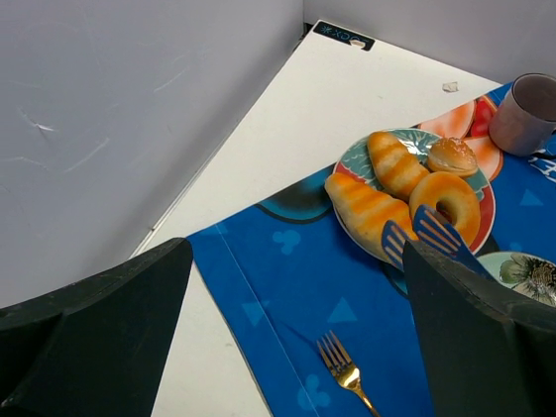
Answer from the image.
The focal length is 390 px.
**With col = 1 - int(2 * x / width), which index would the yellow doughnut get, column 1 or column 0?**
Column 0

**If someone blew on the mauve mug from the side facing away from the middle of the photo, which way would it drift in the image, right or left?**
Left

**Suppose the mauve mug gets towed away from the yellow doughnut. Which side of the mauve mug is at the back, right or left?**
Left

